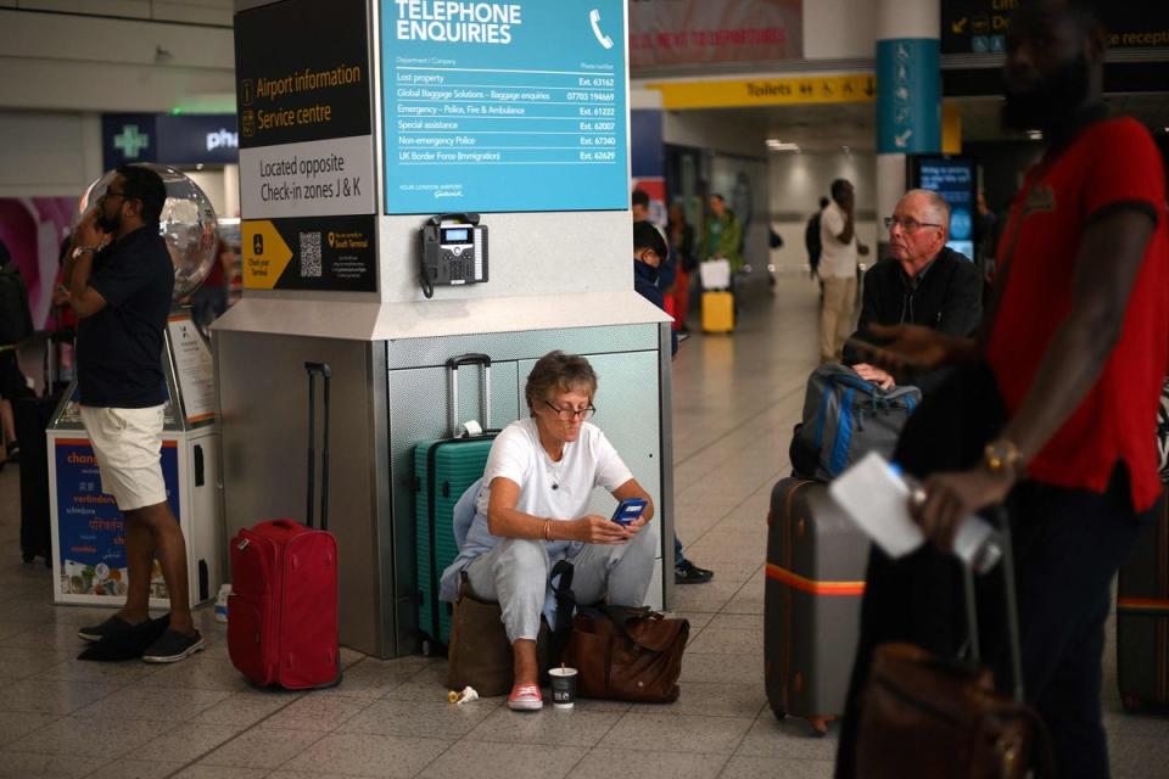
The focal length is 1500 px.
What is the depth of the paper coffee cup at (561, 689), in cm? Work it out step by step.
Edge pixels: (563, 665), (563, 708)
Actual size ≈ 12.6 cm
Size in the image = 708 - 665 = 43 px
Depth = focal length · actual size / size in the image = 1500 · 12.6 / 43 = 439.5 cm
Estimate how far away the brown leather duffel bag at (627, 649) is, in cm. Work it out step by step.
Edge pixels: (565, 655), (683, 655)
Actual size ≈ 34.5 cm
Size in the image = 683 - 565 = 118 px
Depth = focal length · actual size / size in the image = 1500 · 34.5 / 118 = 438.6 cm
